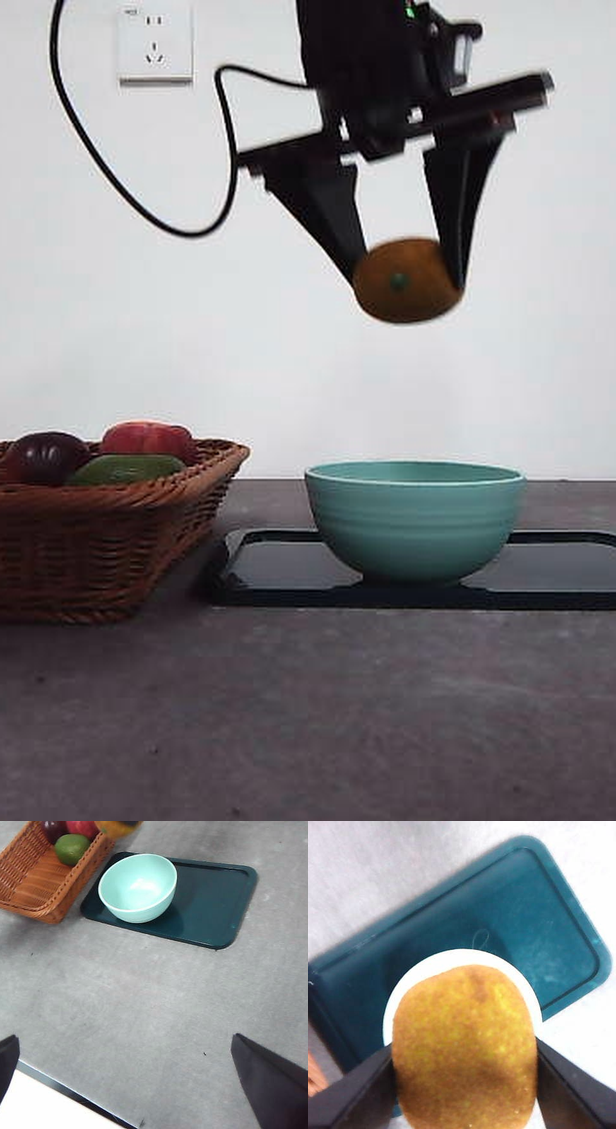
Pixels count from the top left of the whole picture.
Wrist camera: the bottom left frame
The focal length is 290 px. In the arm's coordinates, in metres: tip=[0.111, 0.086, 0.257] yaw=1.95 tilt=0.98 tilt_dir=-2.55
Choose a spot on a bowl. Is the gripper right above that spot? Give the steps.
Bowl: at (138, 887)
Spot straight below the gripper: (189, 1118)
Gap right in the image ≈ -0.044 m
Gap up in the image ≈ 0.350 m
Image right, in the arm's axes = (cos(yaw), sin(yaw)) = (cos(1.95), sin(1.95)) = (-0.370, 0.929)
Image up, in the arm's axes = (-sin(yaw), cos(yaw)) = (-0.929, -0.370)
Move = gap right × image right + gap up × image up = -0.044 × (-0.370, 0.929) + 0.350 × (-0.929, -0.370) = (-0.309, -0.170) m
Goal = tip + move = (0.111, 0.086) + (-0.309, -0.170) = (-0.198, -0.084) m
Length of the move = √((-0.309)² + (-0.170)²) = 0.353 m
Lined up (within 0.02 m)? 0.353 ≥ 0.02, so no
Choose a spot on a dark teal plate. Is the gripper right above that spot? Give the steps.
Dark teal plate: at (210, 903)
Spot straight below the gripper: (189, 1118)
Gap right in the image ≈ 0.065 m
Gap up in the image ≈ 0.298 m
Image right, in the arm's axes = (cos(yaw), sin(yaw)) = (cos(1.95), sin(1.95)) = (-0.370, 0.929)
Image up, in the arm's axes = (-sin(yaw), cos(yaw)) = (-0.929, -0.370)
Move = gap right × image right + gap up × image up = 0.065 × (-0.370, 0.929) + 0.298 × (-0.929, -0.370) = (-0.301, -0.050) m
Goal = tip + move = (0.111, 0.086) + (-0.301, -0.050) = (-0.190, 0.036) m
Length of the move = √((-0.301)² + (-0.050)²) = 0.305 m
Lined up (within 0.02 m)? 0.305 ≥ 0.02, so no
